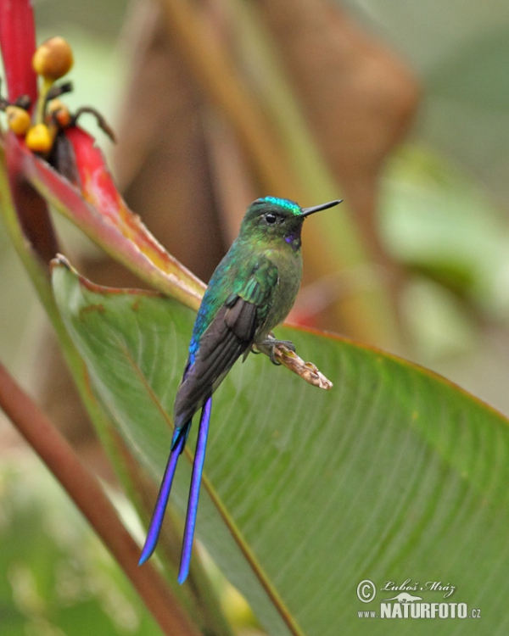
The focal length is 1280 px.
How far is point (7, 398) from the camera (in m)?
0.493
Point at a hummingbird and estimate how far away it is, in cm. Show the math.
Pixel: (231, 336)
Endpoints: (142, 563), (285, 200)
Apparent span = sqrt((285 - 142)^2 + (563 - 200)^2) = 390 px
Actual span: about 13.6 cm
Distance = focal length * actual span / apparent span = 1280 * 13.6 / 390 = 44.6 cm
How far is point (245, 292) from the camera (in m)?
0.448
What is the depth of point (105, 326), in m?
0.458
